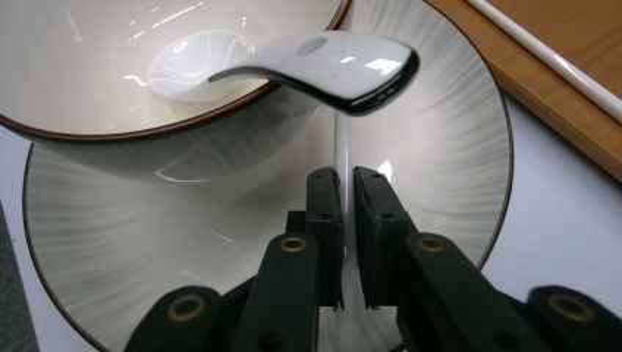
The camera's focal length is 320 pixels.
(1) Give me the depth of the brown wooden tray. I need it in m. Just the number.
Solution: 0.160
